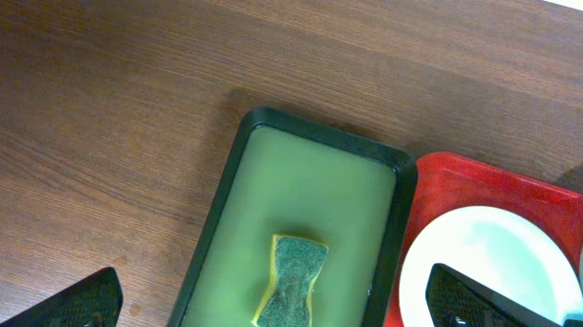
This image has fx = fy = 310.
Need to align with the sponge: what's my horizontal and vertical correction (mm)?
6mm right and 180mm down

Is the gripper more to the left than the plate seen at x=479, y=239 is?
yes

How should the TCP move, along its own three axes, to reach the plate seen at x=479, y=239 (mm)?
224mm right, 143mm down and 204mm forward

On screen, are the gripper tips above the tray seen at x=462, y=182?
no

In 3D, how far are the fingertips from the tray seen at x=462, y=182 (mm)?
340mm

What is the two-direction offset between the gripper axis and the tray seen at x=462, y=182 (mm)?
214mm right and 95mm down

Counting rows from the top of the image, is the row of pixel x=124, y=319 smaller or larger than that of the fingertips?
larger

